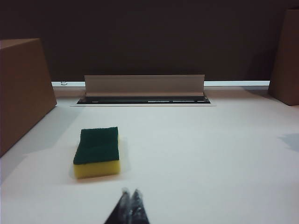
Give the along-axis distance from the fingertip plane to the upright brown cardboard box at pixel [23, 89]. Give it in centimetres. Leave out the unit. 33.1
How far away from the viewer does the yellow sponge at pixel [97, 151] sit, in centimetres? Leave out the unit. 34.7
Tell me if the upright brown cardboard box at pixel [23, 89] is further right than the fingers. Return a boolean. False
Relative to the TCP, is the yellow sponge at pixel [97, 151] off to the right? Return a boolean. False
